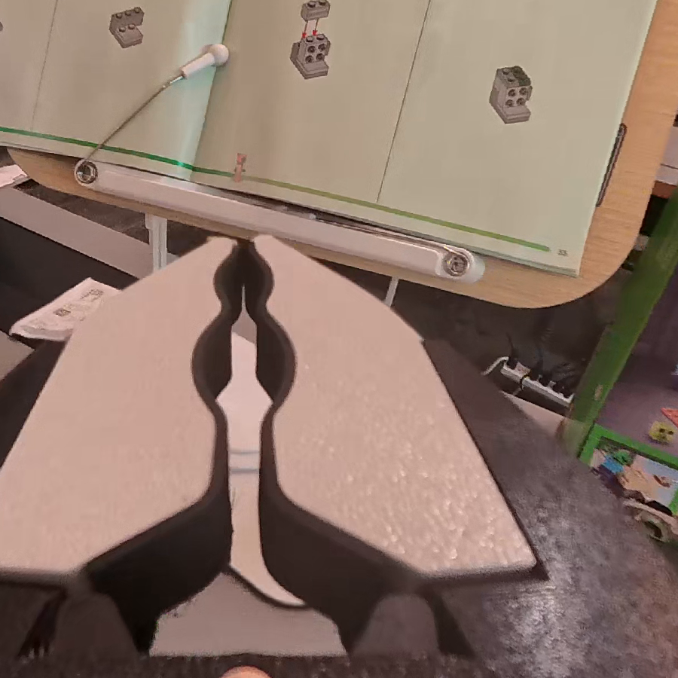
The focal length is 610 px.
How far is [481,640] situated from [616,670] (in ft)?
0.039

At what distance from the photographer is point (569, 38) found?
0.282 m

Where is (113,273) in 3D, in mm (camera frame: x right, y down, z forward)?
(-215, -63, 538)

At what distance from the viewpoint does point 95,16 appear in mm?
283

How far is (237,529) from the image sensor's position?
0.342 metres

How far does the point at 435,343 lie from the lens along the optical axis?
0.100 metres

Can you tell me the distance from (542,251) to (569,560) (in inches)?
9.43

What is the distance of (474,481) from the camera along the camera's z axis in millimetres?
78

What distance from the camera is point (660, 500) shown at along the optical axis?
0.409m

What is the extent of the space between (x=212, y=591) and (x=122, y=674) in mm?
283

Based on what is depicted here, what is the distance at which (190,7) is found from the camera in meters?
0.278

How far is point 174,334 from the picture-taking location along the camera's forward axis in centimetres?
9.5

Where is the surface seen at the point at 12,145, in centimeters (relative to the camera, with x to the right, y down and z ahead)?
(-18.0, -10.7, 30.0)

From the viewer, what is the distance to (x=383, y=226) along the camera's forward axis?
290mm

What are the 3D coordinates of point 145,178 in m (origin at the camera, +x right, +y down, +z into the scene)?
(-0.099, -0.082, 0.289)
